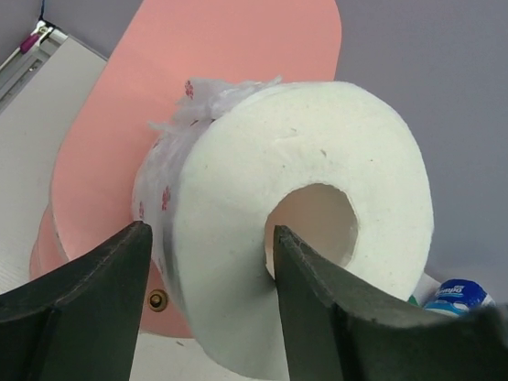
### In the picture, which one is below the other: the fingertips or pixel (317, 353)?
pixel (317, 353)

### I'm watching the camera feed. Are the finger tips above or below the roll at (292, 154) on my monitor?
below

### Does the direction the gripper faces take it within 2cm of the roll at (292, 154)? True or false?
false

